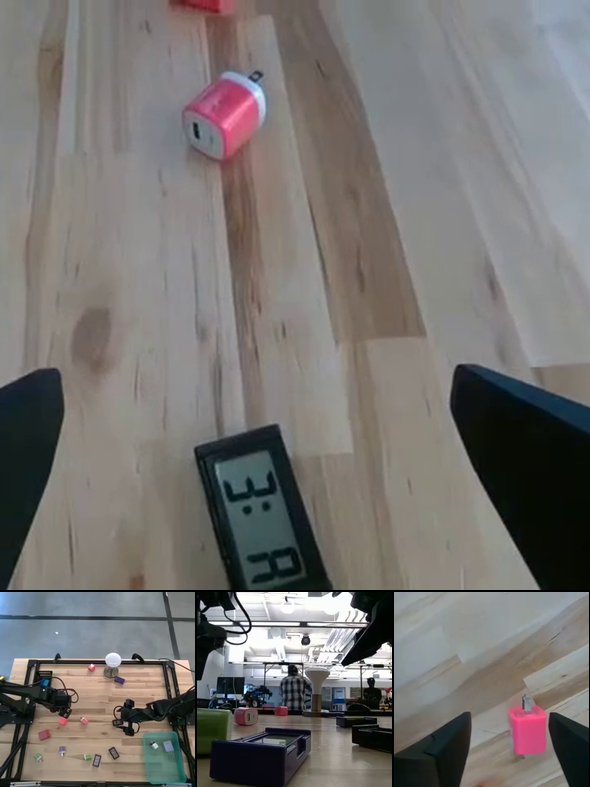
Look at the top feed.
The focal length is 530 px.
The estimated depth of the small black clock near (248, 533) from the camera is 0.19 m.
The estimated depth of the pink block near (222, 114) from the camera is 0.27 m.
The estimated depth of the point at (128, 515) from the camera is 0.20 m.
